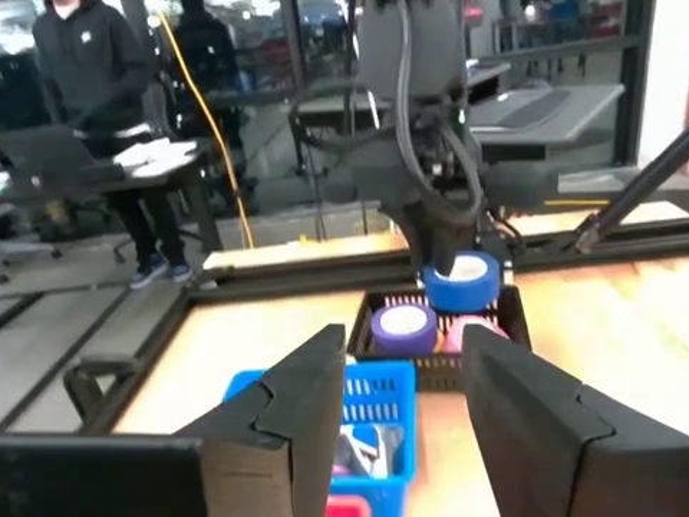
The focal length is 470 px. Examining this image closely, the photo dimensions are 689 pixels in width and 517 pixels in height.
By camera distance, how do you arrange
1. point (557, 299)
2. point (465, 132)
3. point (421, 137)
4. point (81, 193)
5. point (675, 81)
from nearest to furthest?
point (421, 137) < point (465, 132) < point (557, 299) < point (81, 193) < point (675, 81)

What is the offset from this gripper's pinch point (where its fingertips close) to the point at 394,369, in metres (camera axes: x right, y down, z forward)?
(0.027, 0.069, 0.262)

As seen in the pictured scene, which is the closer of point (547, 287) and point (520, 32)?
point (547, 287)

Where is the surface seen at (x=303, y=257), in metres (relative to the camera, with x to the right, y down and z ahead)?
(-0.063, -0.001, 0.725)

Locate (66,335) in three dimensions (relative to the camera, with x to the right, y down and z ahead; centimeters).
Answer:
(-140.1, 38.8, 236.9)

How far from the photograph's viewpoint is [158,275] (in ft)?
9.339

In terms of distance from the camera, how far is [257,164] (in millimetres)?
3425

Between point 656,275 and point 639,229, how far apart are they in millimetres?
90

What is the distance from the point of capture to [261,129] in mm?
3347

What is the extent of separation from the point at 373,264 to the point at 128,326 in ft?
6.763

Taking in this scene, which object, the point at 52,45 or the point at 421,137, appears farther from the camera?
the point at 52,45

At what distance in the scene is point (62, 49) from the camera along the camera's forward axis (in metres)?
2.163

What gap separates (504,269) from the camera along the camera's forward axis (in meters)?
0.566

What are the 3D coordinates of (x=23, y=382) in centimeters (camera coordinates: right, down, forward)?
(-139.4, 54.1, 204.0)

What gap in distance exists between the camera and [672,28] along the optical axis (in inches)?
112.23

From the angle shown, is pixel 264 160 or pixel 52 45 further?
pixel 264 160

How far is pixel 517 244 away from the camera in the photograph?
60.4cm

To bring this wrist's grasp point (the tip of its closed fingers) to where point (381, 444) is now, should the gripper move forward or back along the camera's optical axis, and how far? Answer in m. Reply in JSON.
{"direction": "forward", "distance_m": 0.236}

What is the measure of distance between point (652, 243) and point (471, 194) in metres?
0.375

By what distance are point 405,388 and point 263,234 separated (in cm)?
287.3

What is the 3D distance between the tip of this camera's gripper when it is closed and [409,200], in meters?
0.249

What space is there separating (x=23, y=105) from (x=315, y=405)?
12.934 ft

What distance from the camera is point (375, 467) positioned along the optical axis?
0.333 meters

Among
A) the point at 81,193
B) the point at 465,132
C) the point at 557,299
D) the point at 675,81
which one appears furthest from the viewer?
the point at 675,81

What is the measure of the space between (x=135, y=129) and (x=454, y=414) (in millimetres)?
2320

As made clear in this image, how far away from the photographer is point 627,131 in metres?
3.276

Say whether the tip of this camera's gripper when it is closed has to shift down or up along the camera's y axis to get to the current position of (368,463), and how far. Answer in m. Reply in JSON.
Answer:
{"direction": "down", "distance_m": 0.128}
